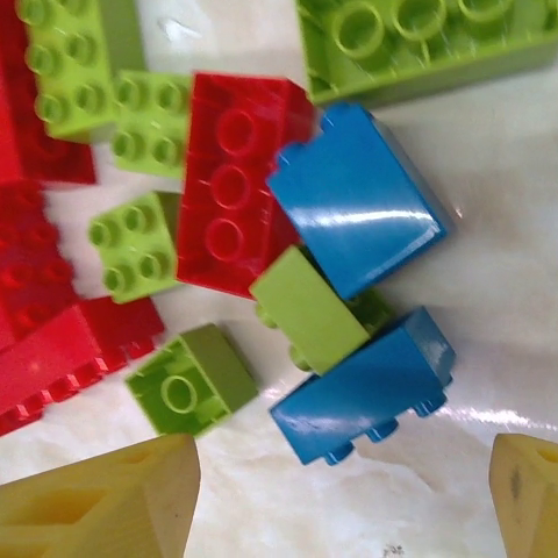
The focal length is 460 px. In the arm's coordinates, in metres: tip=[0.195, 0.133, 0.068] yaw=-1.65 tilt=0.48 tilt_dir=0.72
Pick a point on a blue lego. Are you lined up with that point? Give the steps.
Blue lego: pixel (366, 214)
Spot straight below the gripper: (381, 407)
Gap right in the image ≈ -0.003 m
Gap up in the image ≈ 0.049 m
Image right, in the arm's axes = (cos(yaw), sin(yaw)) = (cos(-1.65), sin(-1.65)) = (-0.079, -0.997)
Image up, in the arm's axes = (-sin(yaw), cos(yaw)) = (0.997, -0.079)
Move = gap right · image right + gap up · image up = -0.003 · (-0.079, -0.997) + 0.049 · (0.997, -0.079) = (0.049, -0.001) m
New position = tip + move = (0.195, 0.133) + (0.049, -0.001) = (0.244, 0.132) m
Length of the move = √(0.049² + (-0.001)²) = 0.049 m
Lined up (within 0.02 m)? 0.049 ≥ 0.02, so no
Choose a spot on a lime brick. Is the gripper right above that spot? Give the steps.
Lime brick: pixel (195, 383)
Spot straight below the gripper: (381, 407)
Gap right in the image ≈ -0.069 m
Gap up in the image ≈ -0.005 m, ignoring height (the point only appears above the landing spot because of the viewpoint)
Image right, in the arm's axes = (cos(yaw), sin(yaw)) = (cos(-1.65), sin(-1.65)) = (-0.079, -0.997)
Image up, in the arm's axes = (-sin(yaw), cos(yaw)) = (0.997, -0.079)
Move = gap right · image right + gap up · image up = -0.069 · (-0.079, -0.997) + (-0.005) · (0.997, -0.079) = (0.000, 0.069) m
New position = tip + move = (0.195, 0.133) + (0.000, 0.069) = (0.195, 0.202) m
Length of the move = √(0.000² + 0.069²) = 0.069 m
Lined up (within 0.02 m)? 0.069 ≥ 0.02, so no
